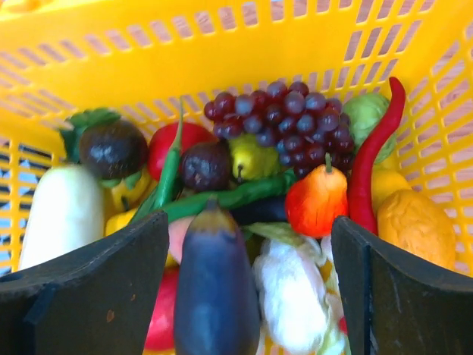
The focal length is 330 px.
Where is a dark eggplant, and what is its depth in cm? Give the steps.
Location: (217, 291)
Opposite edges: (179, 280), (254, 280)
Span in the image = 254 - 179 = 75 px
True span ≈ 6.1 cm
Depth = focal length * true span / span in the image = 330 * 6.1 / 75 = 26.8 cm
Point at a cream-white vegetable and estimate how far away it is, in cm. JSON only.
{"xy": [65, 215], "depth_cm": 29.5}
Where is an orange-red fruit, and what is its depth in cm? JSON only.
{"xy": [315, 199], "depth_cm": 27.8}
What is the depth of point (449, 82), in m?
0.256
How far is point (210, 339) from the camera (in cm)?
23.8
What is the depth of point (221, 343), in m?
0.239
